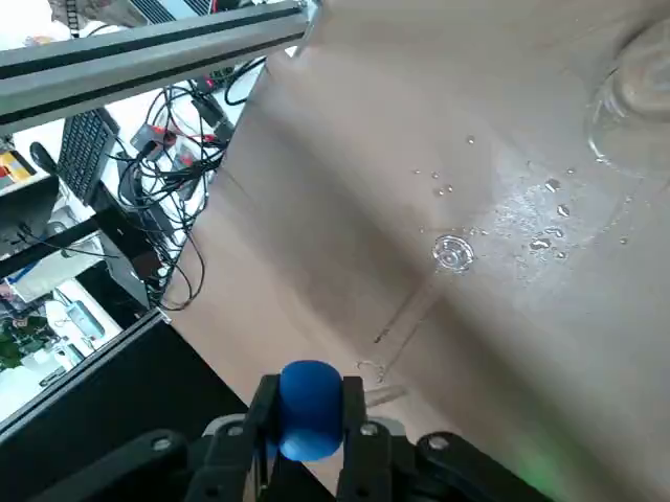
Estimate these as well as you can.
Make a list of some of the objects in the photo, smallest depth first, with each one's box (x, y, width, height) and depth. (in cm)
clear glass bowl: [587, 20, 83, 156], 38.1 cm
black power adapter: [192, 94, 34, 35], 69.7 cm
black keyboard: [57, 109, 62, 96], 97.2 cm
black computer mouse: [29, 142, 28, 33], 123.5 cm
yellow box: [0, 151, 36, 31], 136.7 cm

